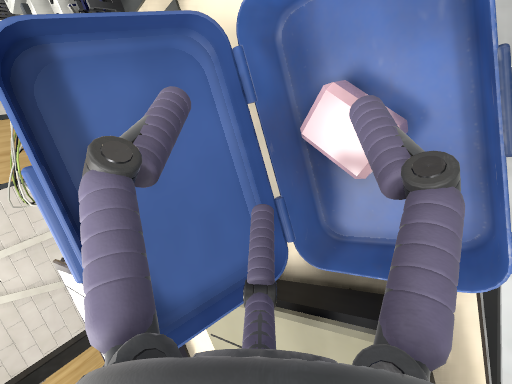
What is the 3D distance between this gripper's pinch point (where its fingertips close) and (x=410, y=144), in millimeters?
61

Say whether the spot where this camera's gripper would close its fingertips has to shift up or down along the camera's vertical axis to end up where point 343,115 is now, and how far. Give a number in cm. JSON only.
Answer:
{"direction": "up", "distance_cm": 3.3}

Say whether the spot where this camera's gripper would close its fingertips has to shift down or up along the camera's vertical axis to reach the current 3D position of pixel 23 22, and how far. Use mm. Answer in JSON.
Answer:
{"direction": "up", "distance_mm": 68}

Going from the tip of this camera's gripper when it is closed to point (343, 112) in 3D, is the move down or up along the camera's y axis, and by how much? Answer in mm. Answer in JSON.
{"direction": "up", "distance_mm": 35}

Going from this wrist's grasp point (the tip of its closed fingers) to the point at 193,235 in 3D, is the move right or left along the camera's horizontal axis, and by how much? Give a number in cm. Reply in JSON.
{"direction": "left", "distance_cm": 5.5}

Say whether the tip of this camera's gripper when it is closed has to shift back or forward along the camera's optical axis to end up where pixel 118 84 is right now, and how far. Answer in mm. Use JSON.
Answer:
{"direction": "forward", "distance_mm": 53}

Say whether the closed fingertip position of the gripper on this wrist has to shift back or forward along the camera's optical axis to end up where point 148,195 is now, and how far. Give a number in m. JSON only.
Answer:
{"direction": "forward", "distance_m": 0.066}

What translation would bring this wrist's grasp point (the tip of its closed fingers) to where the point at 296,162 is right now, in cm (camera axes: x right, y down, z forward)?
(3.0, -0.9, 10.4)

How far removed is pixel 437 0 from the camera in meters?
0.150

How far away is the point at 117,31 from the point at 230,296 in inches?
8.08

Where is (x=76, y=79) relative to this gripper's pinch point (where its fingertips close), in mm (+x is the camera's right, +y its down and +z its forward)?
(-117, -53, 40)

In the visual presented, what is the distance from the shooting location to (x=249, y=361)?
0.118 feet

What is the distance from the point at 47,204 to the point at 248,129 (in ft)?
0.450

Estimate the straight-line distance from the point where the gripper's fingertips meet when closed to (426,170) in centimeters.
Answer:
7.0

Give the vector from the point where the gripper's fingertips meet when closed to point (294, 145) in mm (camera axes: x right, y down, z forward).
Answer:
(28, -23, 102)

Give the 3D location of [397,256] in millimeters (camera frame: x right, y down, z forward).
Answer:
(35, 16, 66)

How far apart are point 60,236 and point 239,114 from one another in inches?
5.66

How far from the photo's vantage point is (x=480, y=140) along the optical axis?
160 millimetres

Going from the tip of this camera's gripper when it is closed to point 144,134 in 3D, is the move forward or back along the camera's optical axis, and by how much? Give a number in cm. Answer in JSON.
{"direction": "back", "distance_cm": 4.2}

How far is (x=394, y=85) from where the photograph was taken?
0.178 m
